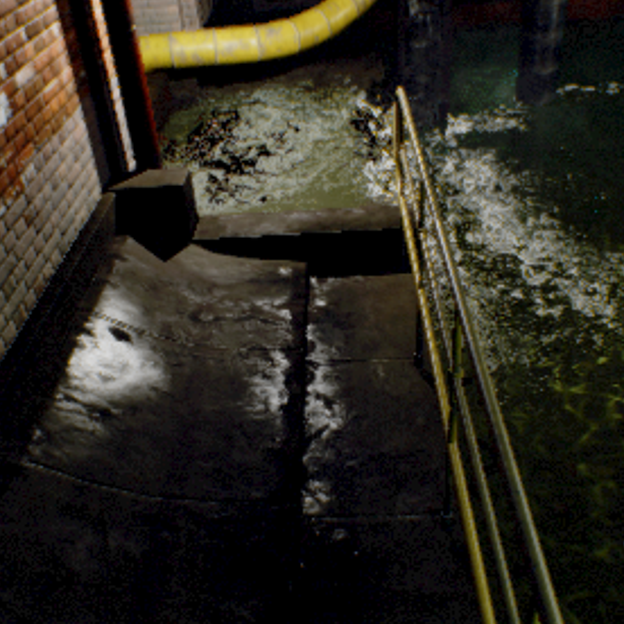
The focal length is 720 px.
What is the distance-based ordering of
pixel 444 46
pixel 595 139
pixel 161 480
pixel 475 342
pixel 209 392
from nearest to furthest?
pixel 475 342 → pixel 161 480 → pixel 209 392 → pixel 444 46 → pixel 595 139

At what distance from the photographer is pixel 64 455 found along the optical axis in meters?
3.49

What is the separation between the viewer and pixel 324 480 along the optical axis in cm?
375

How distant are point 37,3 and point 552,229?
46.3 feet

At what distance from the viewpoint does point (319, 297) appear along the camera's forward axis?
524 centimetres

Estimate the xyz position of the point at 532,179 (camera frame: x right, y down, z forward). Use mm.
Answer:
(3777, -2262, 12564)

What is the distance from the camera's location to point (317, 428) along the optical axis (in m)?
4.08

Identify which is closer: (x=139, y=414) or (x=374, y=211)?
(x=139, y=414)

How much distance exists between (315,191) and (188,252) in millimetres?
1953

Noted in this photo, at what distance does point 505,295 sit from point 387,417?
10499 mm

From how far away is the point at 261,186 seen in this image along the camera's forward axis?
24.6 feet

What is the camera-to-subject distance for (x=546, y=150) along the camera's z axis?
41.1 ft

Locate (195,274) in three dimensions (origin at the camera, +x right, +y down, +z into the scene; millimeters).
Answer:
(-841, -266, 5197)

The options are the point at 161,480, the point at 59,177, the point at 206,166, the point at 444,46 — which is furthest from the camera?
the point at 444,46

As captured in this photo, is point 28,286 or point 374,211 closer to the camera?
point 28,286

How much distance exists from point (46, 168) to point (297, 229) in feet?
6.36

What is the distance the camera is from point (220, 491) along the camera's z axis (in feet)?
11.7

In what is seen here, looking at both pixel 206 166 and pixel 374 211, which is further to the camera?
pixel 206 166

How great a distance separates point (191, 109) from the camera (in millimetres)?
9012

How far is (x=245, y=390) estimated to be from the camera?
13.8 feet

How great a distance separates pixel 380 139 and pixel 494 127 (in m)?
10.1

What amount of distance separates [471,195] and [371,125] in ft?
31.7

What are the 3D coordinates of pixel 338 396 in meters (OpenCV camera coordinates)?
(0.15, 0.51, 4.30)
